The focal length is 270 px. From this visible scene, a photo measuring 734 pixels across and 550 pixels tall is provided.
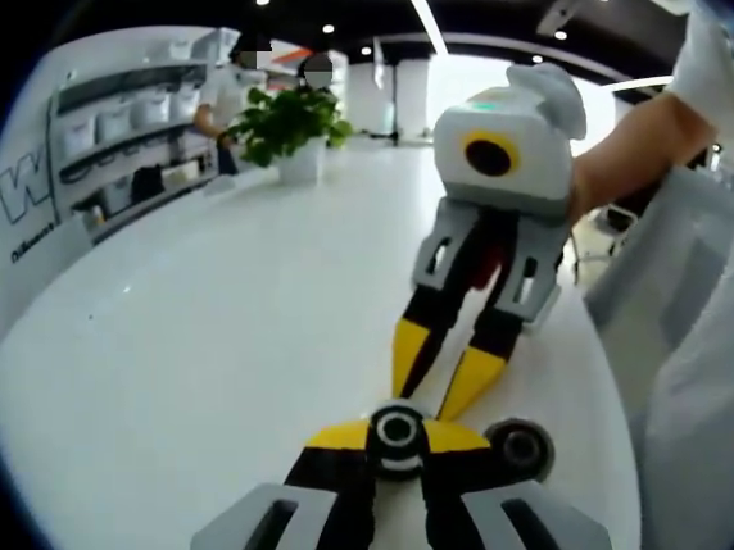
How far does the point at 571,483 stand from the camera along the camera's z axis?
81 millimetres

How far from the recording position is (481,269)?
17.1 centimetres

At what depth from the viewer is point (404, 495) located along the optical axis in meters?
0.10

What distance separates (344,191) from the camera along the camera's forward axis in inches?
23.69

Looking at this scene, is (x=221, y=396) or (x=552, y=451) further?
(x=221, y=396)

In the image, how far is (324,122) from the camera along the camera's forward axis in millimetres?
647

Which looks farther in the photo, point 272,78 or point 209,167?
point 272,78

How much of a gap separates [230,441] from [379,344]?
124 mm

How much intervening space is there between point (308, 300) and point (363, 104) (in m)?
5.32

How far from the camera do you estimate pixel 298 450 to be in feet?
0.40

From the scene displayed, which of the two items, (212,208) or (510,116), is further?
(212,208)

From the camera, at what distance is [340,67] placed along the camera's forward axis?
149.34 inches

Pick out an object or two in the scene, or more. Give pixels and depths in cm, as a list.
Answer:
- wheel (395,430): 11.4 cm

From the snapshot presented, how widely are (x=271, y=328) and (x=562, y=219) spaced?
0.726ft

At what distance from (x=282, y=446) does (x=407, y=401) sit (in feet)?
0.24

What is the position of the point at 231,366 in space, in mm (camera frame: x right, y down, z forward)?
(-102, 65, 178)

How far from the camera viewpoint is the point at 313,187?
0.67m

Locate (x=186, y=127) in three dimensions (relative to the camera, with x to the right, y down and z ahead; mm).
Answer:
(-1709, -1396, 1862)
